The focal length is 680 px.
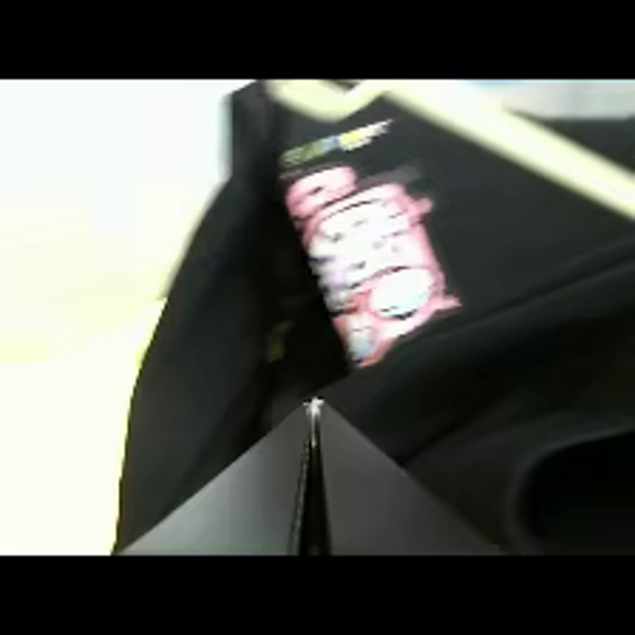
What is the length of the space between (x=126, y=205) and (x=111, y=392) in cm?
11.0

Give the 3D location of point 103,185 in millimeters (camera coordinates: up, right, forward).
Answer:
(80, -109, 385)

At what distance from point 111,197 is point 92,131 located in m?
0.037

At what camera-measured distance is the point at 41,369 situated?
39.0 centimetres

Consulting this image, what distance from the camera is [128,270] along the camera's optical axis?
0.397 metres

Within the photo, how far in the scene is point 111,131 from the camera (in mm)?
381

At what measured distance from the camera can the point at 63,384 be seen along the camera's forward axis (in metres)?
0.394

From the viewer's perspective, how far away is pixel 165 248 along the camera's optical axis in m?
0.402

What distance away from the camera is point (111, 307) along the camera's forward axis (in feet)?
1.303

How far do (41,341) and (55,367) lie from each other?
17 mm

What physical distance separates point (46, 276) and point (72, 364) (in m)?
0.052

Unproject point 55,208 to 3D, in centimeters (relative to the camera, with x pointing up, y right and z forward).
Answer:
(6.7, -13.5, 37.9)

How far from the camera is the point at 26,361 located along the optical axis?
1.271ft

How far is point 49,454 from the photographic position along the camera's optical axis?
1.285 feet

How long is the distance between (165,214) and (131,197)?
0.021m

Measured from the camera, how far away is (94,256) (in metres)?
0.390

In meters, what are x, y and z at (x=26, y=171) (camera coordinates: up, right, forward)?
(0.085, -0.147, 0.371)

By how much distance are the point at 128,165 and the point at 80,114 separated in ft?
0.120
